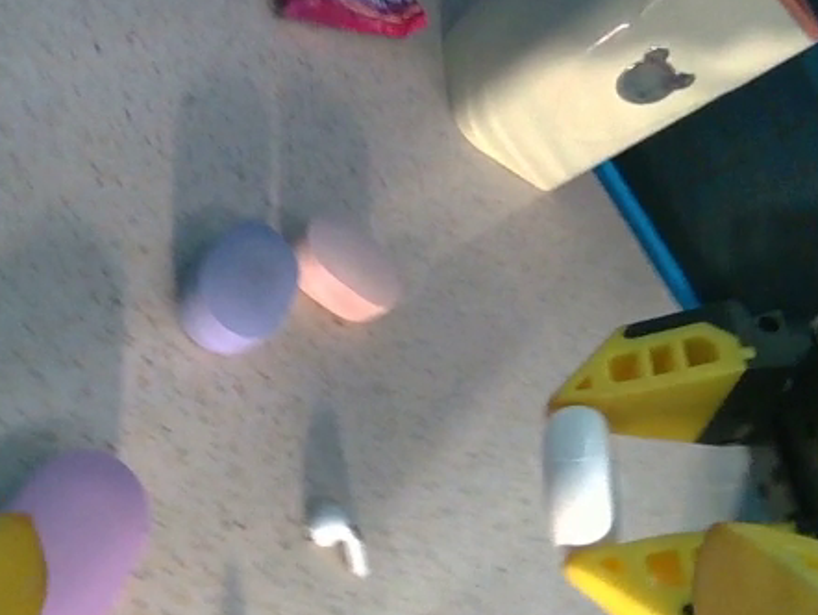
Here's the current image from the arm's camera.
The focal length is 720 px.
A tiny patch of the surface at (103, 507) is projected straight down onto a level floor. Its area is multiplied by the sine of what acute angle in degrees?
Approx. 86°
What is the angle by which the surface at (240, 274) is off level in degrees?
Approx. 2°
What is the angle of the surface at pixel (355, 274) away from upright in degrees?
Approx. 87°
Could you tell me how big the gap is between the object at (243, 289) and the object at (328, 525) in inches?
Approx. 3 inches
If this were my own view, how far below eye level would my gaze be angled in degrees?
Approx. 38°
